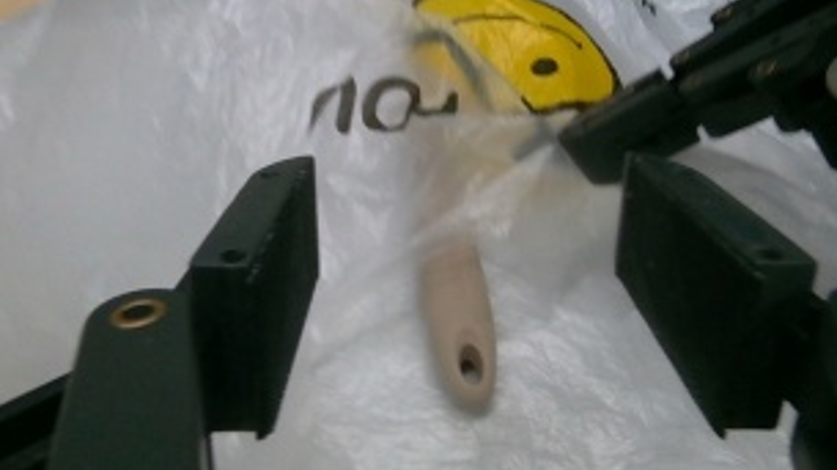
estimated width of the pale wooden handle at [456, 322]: 1 inch
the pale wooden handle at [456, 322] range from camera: 8 inches
